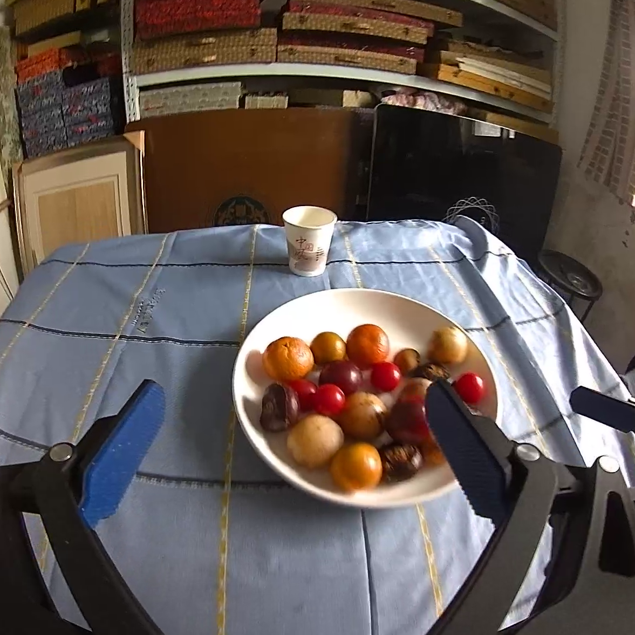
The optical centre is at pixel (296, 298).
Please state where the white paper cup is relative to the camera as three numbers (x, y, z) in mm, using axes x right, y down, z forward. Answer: (19, -70, 444)
